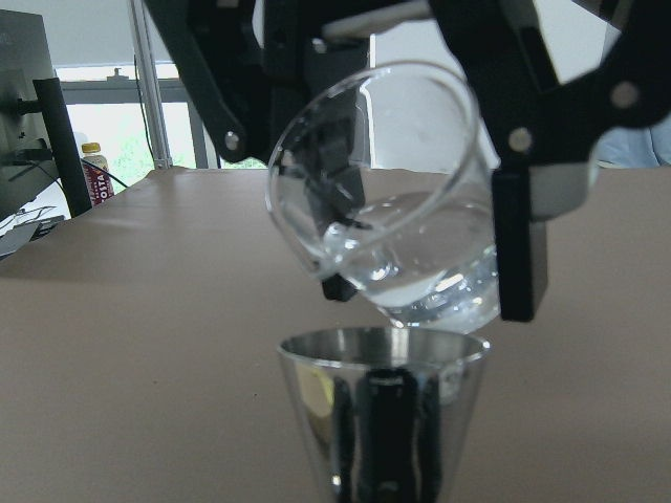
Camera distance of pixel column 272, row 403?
Approximately 16.0 in.
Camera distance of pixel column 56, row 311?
Approximately 22.0 in.
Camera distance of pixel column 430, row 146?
Approximately 4.3 in.
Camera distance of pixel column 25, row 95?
Approximately 34.0 in.
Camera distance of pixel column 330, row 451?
Approximately 4.0 in.
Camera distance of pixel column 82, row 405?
Approximately 16.2 in.
